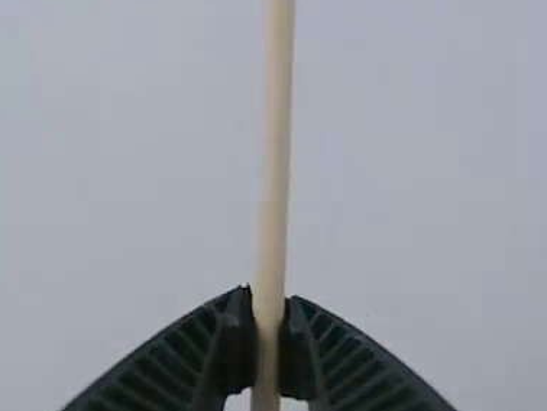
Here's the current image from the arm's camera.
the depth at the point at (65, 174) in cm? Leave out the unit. 36.9
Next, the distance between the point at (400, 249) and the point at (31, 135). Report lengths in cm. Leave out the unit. 21.4
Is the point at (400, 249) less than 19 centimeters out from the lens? No.
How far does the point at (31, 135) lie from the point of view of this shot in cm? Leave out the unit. 37.1
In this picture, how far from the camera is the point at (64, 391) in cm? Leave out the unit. 40.2
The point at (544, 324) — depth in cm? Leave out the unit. 29.1
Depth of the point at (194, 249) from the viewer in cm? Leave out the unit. 34.9
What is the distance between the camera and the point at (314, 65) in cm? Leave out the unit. 29.9
